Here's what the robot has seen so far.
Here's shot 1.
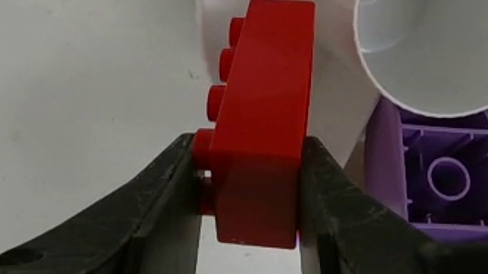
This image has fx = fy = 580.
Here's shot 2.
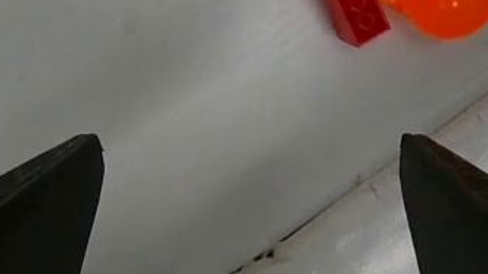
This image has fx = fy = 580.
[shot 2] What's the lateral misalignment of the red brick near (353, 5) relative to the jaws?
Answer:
Probably 38 millimeters right.
